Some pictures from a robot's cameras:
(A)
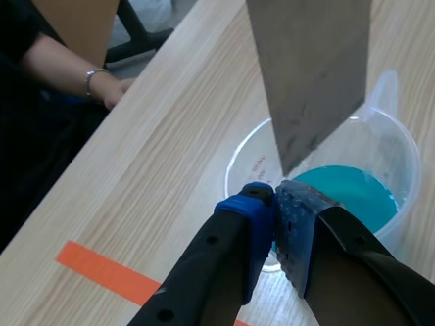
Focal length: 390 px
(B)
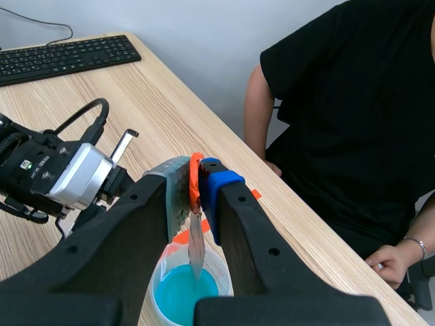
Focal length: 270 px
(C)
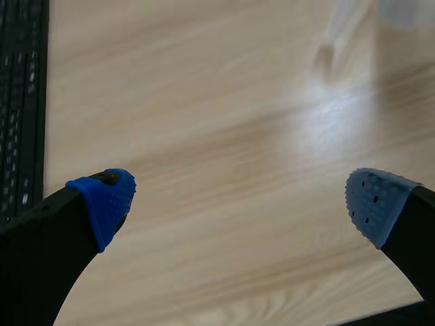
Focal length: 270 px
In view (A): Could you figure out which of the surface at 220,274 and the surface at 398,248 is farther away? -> surface at 398,248
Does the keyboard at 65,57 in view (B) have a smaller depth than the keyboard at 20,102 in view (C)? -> No.
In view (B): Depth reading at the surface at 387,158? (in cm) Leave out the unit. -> 56.6
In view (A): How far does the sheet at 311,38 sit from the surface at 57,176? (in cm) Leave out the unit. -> 51.9
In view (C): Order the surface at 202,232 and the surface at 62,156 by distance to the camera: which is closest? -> surface at 202,232
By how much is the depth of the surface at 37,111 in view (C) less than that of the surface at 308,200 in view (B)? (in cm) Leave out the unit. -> 35.8
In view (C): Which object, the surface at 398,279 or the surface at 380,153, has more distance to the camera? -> surface at 380,153
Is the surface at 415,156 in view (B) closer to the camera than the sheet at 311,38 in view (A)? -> No.
